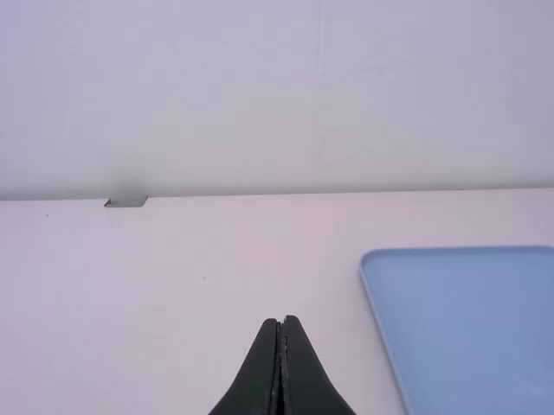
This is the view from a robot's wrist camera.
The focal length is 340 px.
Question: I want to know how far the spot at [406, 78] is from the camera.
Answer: It's roughly 51.0 cm from the lens.

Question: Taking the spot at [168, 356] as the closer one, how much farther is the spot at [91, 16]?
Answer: Looks like 14.9 cm.

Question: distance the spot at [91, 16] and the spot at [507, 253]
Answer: About 63.6 cm, straight-line.

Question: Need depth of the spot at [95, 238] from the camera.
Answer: Around 47.7 cm.

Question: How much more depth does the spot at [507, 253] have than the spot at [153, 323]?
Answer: I'd say 8.6 cm.

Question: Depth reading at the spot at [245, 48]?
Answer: It's roughly 48.5 cm from the lens.

